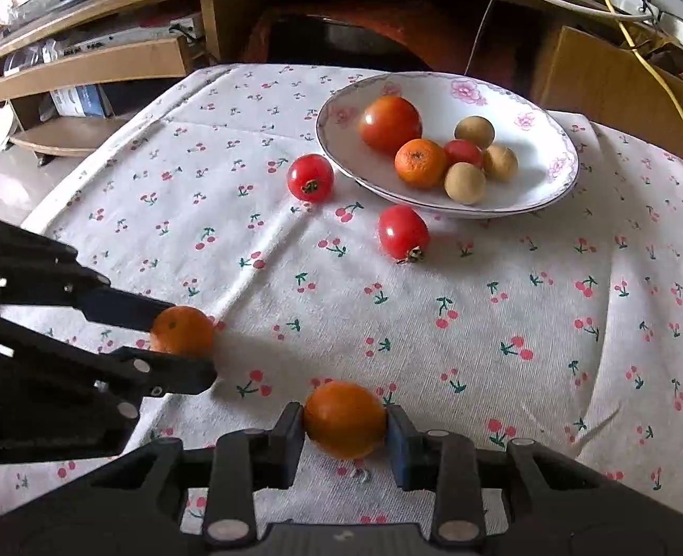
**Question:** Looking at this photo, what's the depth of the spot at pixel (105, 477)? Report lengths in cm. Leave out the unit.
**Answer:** 6.1

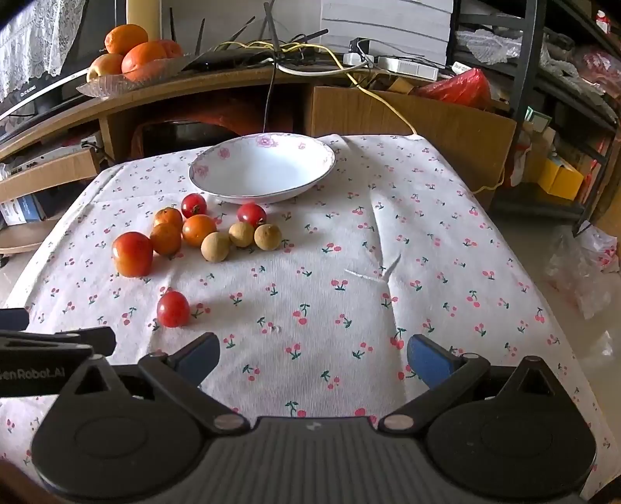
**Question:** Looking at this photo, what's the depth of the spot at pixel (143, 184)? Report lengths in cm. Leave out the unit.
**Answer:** 37.4

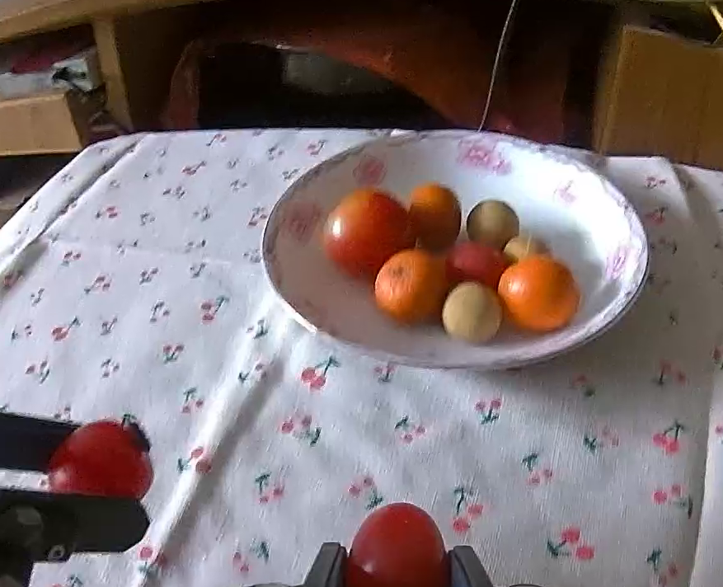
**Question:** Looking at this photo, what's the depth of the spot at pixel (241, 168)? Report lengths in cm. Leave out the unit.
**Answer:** 42.0

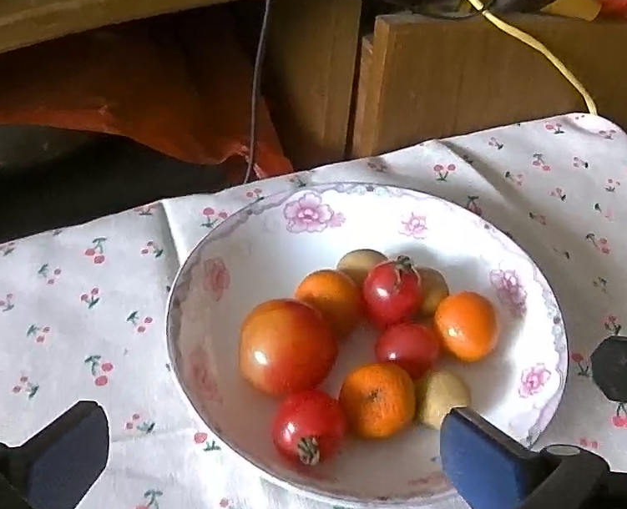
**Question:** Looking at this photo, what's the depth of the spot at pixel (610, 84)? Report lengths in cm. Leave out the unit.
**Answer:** 45.9

